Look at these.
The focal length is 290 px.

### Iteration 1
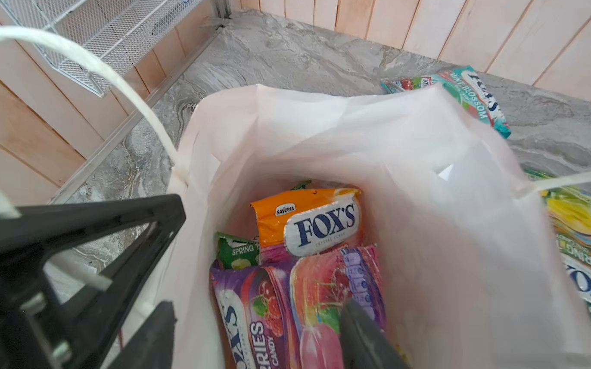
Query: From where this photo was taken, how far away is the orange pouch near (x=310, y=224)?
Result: That's 10.1 inches.
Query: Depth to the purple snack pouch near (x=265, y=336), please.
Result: Estimated at 3.1 inches.

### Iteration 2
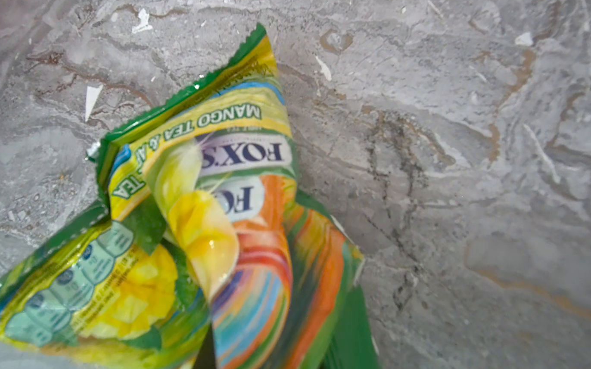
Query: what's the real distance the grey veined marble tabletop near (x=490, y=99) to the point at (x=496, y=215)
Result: Looks like 1.7 inches.
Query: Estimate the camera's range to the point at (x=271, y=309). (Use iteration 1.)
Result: The camera is 3.5 inches from the point at (x=271, y=309).
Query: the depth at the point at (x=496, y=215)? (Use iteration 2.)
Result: The camera is 4.9 inches from the point at (x=496, y=215).
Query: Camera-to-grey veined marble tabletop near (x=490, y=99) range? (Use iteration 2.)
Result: 5.0 inches.
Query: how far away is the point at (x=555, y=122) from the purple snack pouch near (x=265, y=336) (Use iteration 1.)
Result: I get 23.2 inches.
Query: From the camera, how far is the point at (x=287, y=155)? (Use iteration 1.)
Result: About 9.7 inches.
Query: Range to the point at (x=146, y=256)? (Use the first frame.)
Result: Somewhere near 5.1 inches.
